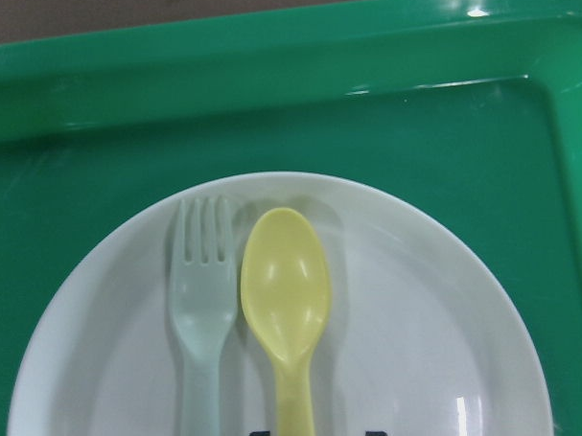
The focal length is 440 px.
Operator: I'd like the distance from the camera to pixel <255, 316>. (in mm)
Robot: 158
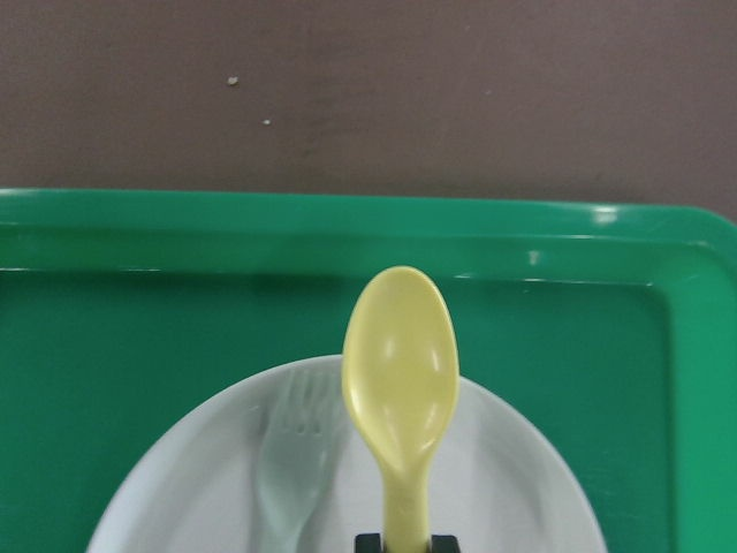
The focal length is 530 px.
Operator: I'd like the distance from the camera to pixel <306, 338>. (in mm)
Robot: 213
